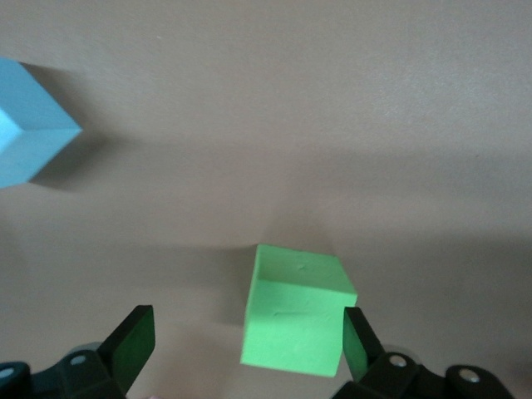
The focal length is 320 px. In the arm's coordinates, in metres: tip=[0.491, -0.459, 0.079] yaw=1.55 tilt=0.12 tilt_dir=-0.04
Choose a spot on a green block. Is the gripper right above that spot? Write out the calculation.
Green block: pixel (302, 290)
Where the gripper would land: (251, 300)
Error right in the picture ≈ 0.030 m
Error up in the picture ≈ 0.006 m
Picture right, in the arm's axes = (cos(yaw), sin(yaw)) = (cos(1.55), sin(1.55)) = (0.021, 1.000)
Picture up, in the arm's axes = (-sin(yaw), cos(yaw)) = (-1.000, 0.021)
Move = error right × picture right + error up × picture up = 0.030 × (0.021, 1.000) + 0.006 × (-1.000, 0.021) = (-0.005, 0.030) m
New position = tip + move = (0.491, -0.459) + (-0.005, 0.030) = (0.486, -0.429) m
Distance to move = √((-0.005)² + 0.030²) = 0.030 m
Lined up (within 0.02 m)? 0.030 ≥ 0.02, so no
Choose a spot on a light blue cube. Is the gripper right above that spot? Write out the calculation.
Light blue cube: pixel (37, 128)
Where the gripper would land: (251, 300)
Error right in the picture ≈ -0.119 m
Error up in the picture ≈ 0.102 m
Picture right, in the arm's axes = (cos(yaw), sin(yaw)) = (cos(1.55), sin(1.55)) = (0.021, 1.000)
Picture up, in the arm's axes = (-sin(yaw), cos(yaw)) = (-1.000, 0.021)
Move = error right × picture right + error up × picture up = -0.119 × (0.021, 1.000) + 0.102 × (-1.000, 0.021) = (-0.104, -0.117) m
New position = tip + move = (0.491, -0.459) + (-0.104, -0.117) = (0.387, -0.576) m
Distance to move = √((-0.104)² + (-0.117)²) = 0.157 m
Lined up (within 0.02 m)? 0.157 ≥ 0.02, so no
